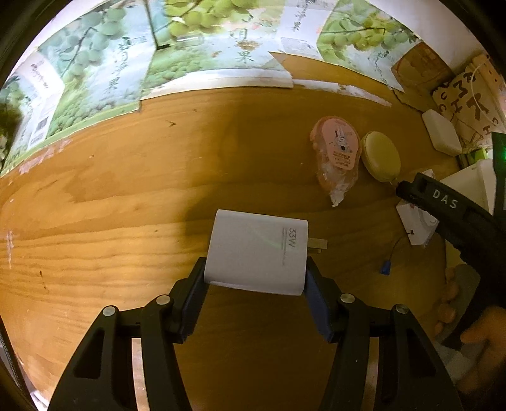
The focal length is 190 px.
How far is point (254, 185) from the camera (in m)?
0.14
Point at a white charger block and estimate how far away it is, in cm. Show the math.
Location: (255, 251)
Opposite edges: (209, 246), (306, 259)
Size in the image = sqrt((306 - 209)^2 + (259 - 246)^2) = 98 px
Actual size ≈ 5.2 cm
Depth = focal length * actual size / size in the image = 190 * 5.2 / 98 = 10.1 cm
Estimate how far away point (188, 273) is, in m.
0.13
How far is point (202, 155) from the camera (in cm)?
14.3
